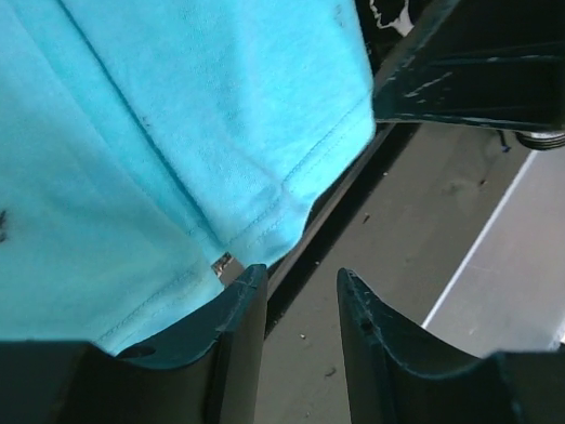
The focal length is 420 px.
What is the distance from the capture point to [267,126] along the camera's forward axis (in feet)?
0.510

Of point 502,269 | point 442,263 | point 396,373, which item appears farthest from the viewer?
point 502,269

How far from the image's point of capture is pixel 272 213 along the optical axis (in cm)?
15.9

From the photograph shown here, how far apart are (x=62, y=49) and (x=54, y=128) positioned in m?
0.020

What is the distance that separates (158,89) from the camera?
128 mm

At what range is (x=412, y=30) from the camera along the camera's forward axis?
19.4cm

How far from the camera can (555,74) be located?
133mm

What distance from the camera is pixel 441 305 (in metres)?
0.290

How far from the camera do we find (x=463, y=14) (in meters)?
0.145

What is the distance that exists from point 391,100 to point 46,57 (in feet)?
0.406

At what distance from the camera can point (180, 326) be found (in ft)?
0.303

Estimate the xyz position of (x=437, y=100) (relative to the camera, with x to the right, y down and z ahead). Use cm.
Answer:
(6.1, -4.4, 16.4)

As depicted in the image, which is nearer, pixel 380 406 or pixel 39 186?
pixel 380 406

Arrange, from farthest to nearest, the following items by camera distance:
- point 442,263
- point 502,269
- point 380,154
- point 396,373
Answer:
point 502,269 → point 442,263 → point 380,154 → point 396,373

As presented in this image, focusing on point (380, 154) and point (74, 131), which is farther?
point (380, 154)

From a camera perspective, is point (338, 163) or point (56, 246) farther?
point (338, 163)

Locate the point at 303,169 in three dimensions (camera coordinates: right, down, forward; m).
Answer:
(0.009, -0.017, 0.169)

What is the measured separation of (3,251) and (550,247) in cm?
44.8

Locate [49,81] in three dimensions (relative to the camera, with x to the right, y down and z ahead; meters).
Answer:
(-0.060, -0.034, 0.113)

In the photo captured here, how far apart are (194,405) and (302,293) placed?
0.461ft

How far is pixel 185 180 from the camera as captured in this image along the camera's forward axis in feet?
0.457

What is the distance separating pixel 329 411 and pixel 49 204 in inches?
7.57
